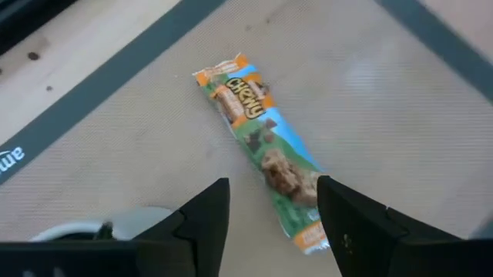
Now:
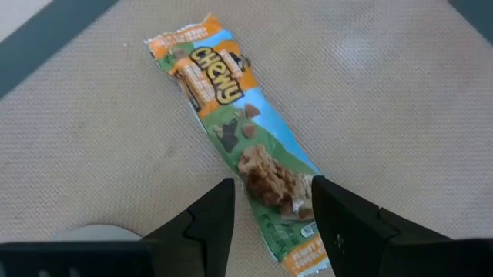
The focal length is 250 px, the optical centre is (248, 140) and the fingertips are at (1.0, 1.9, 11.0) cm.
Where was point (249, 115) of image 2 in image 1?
[269, 126]
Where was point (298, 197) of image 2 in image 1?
[306, 187]
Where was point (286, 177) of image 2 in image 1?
[296, 172]
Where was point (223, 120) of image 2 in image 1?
[249, 130]
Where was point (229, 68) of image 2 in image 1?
[254, 93]
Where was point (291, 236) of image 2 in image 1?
[301, 218]
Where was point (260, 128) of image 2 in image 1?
[277, 136]
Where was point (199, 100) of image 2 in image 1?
[232, 115]
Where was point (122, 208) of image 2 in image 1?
[168, 194]
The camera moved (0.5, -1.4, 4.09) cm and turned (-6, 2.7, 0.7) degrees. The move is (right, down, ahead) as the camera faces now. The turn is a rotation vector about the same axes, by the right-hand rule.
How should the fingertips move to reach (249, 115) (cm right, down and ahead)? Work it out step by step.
Same point in image 1: (269, 126)
Lens distortion: small
With the camera's turn undone = (269, 126) rotated by (6, -2.7, -0.7) degrees = (257, 99)
Parallax in y = 99 - 115 = -16 px
Pixels from centre = 99 - 140 = -41 px
Depth = (focal length × move down - pixels from centre × move ahead) / parallax = (250 × (-1.4) - (-41) × 4.09) / (-16) = (-350 - (-167.69)) / (-16) = -182.31 / (-16) = 11.4 cm
Right of the camera = (x - centre x) × depth / focal length = (249 - 248) × 11.4 / 250 = 0.0 cm
Down from the camera = (y - centre y) × depth / focal length = (115 - 140) × 11.4 / 250 = -1.1 cm
Offset = (right, down, depth) - fingertips = (0.0, -1.1, 11.4) - (1.0, 1.9, 11.0) = (-1.0, -3.0, 0.4) cm
Is that point where the fingertips would close? no
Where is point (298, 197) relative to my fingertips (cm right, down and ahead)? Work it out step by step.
Same point in image 1: (306, 187)
Lens distortion: small
With the camera's turn undone = (306, 187) rotated by (6, -2.7, -0.7) degrees = (293, 159)
Parallax in y = 159 - 197 = -38 px
Pixels from centre = 159 - 140 = 19 px
Depth = (focal length × move down - pixels from centre × move ahead) / parallax = (250 × (-1.4) - 19 × 4.09) / (-38) = (-350 - 77.71) / (-38) = -427.71 / (-38) = 11.3 cm
Right of the camera = (x - centre x) × depth / focal length = (298 - 248) × 11.3 / 250 = 2.3 cm
Down from the camera = (y - centre y) × depth / focal length = (197 - 140) × 11.3 / 250 = 2.6 cm
Offset = (right, down, depth) - fingertips = (2.3, 2.6, 11.3) - (1.0, 1.9, 11.0) = (1.3, 0.7, 0.3) cm
Is that point where the fingertips would close? yes
